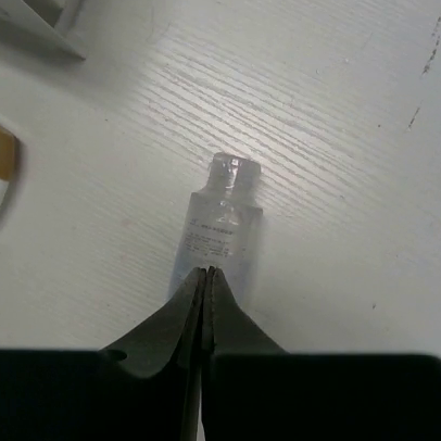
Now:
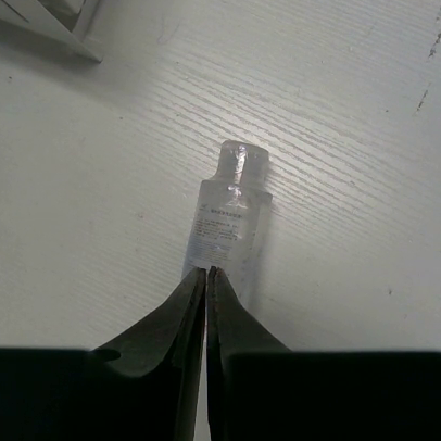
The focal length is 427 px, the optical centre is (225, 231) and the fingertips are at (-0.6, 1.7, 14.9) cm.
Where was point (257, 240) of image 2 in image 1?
[247, 256]
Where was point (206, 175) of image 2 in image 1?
[196, 184]
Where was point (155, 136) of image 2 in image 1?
[142, 140]
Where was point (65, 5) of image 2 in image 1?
out of view
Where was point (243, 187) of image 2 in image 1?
[235, 202]
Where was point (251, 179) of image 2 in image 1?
[242, 194]
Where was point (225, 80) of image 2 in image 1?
[216, 86]
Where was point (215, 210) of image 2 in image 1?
[206, 225]
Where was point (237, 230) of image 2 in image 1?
[228, 246]
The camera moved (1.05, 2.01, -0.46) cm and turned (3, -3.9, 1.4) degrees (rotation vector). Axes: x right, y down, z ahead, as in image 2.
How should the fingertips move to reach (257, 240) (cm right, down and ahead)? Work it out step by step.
In image 1: (247, 256)
Lens distortion: small
With the camera's turn undone = (247, 256) rotated by (-3, 3.9, -1.4) degrees = (277, 278)
Parallax in y = 278 - 240 = 38 px
Pixels from centre = 278 - 231 = 47 px
Depth = (focal length · move down - pixels from centre · move ahead) / parallax = (427 · 2.01 - 47 · (-0.46)) / 38 = (858.27 - (-21.62)) / 38 = 879.89 / 38 = 23.2 cm
Right of the camera = (x - centre x) · depth / focal length = (257 - 225) · 23.2 / 427 = 1.7 cm
Down from the camera = (y - centre y) · depth / focal length = (240 - 231) · 23.2 / 427 = 0.5 cm
From the fingertips = (right, down, depth) - fingertips = (1.7, 0.5, 23.2) - (-0.6, 1.7, 14.9) = (2.3, -1.2, 8.3) cm
If I closed now, would that point be between the fingertips? no
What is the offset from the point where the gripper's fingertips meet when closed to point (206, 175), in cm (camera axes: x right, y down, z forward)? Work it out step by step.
In image 1: (196, 184)
Lens distortion: small
With the camera's turn undone = (196, 184) rotated by (-3, 3.9, -1.4) degrees = (224, 207)
Parallax in y = 207 - 175 = 32 px
Pixels from centre = 207 - 231 = -24 px
Depth = (focal length · move down - pixels from centre · move ahead) / parallax = (427 · 2.01 - (-24) · (-0.46)) / 32 = (858.27 - 11.04) / 32 = 847.23 / 32 = 26.5 cm
Right of the camera = (x - centre x) · depth / focal length = (206 - 225) · 26.5 / 427 = -1.2 cm
Down from the camera = (y - centre y) · depth / focal length = (175 - 231) · 26.5 / 427 = -3.5 cm
From the fingertips = (right, down, depth) - fingertips = (-1.2, -3.5, 26.5) - (-0.6, 1.7, 14.9) = (-0.6, -5.2, 11.6) cm
If I closed now, would that point be between the fingertips? no
